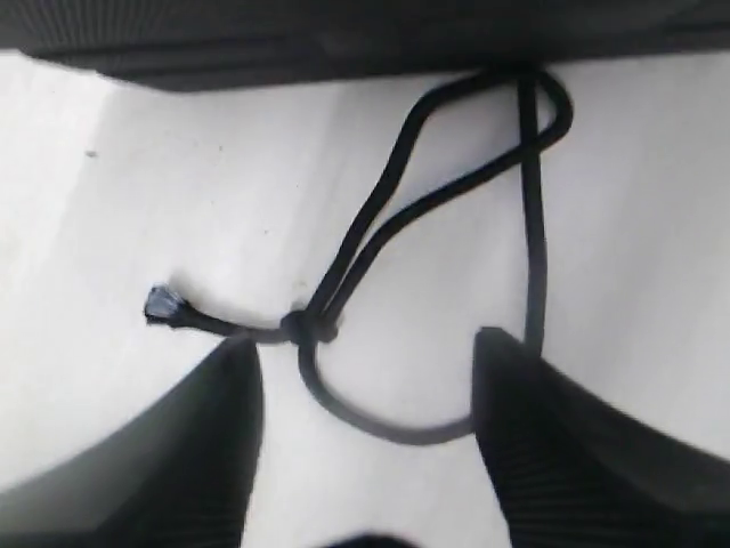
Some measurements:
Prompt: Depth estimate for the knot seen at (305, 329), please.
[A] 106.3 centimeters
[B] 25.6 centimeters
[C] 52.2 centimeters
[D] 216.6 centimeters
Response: B

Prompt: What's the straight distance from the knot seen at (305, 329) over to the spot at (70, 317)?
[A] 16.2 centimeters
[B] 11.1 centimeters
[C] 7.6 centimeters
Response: B

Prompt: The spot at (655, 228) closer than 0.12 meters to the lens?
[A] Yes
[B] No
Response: B

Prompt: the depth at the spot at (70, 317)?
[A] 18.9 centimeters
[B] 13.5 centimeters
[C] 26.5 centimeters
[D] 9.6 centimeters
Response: C

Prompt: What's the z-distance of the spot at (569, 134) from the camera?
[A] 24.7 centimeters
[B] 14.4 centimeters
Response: A

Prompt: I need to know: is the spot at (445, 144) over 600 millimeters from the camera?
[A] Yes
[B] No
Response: B

